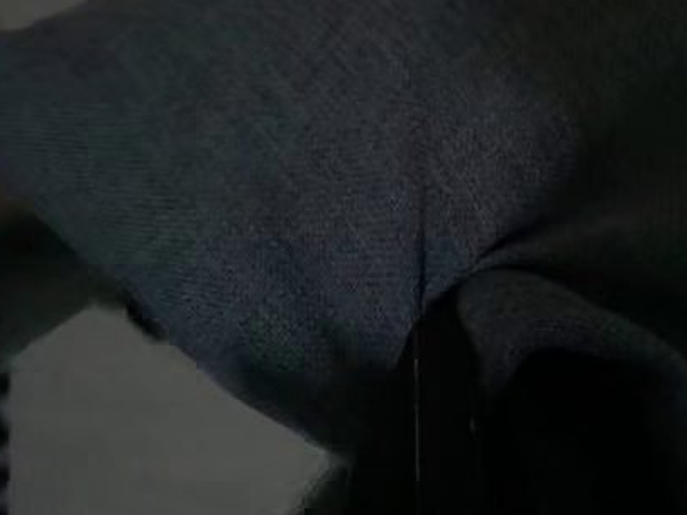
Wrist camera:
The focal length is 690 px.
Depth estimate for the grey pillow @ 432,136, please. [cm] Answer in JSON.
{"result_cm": 9.3}
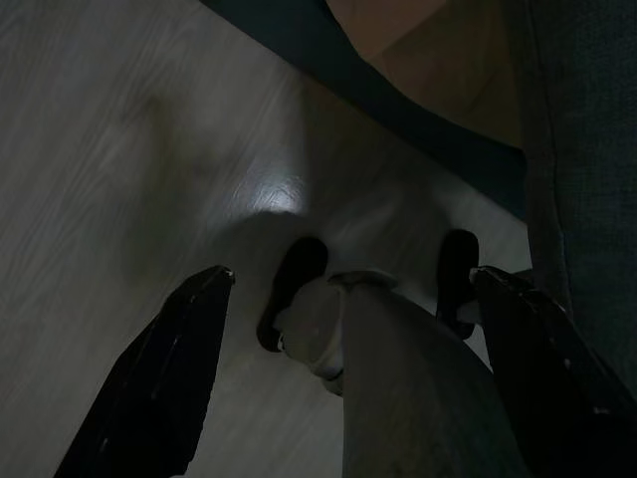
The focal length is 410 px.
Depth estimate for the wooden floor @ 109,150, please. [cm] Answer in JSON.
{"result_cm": 56.5}
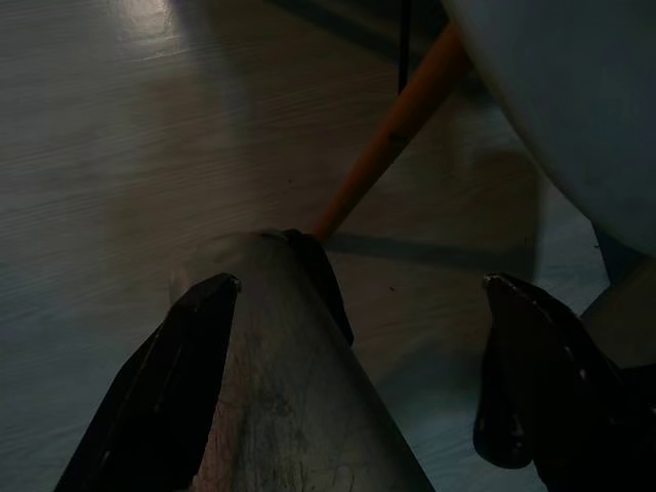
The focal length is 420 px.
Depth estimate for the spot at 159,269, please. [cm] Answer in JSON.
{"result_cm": 42.5}
